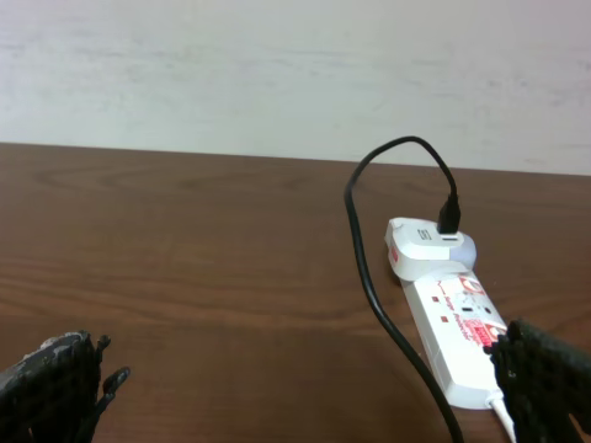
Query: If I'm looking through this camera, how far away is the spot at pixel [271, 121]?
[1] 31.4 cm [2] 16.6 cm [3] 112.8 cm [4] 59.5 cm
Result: 4
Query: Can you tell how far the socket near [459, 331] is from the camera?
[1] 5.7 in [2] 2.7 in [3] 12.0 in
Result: 3
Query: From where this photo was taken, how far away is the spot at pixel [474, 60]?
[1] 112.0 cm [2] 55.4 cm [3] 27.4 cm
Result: 2
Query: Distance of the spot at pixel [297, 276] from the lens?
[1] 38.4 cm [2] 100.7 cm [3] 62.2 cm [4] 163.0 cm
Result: 1
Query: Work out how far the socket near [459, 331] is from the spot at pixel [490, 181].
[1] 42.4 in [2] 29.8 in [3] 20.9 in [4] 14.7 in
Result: 4
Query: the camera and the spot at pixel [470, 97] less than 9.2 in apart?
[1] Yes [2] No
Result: 2
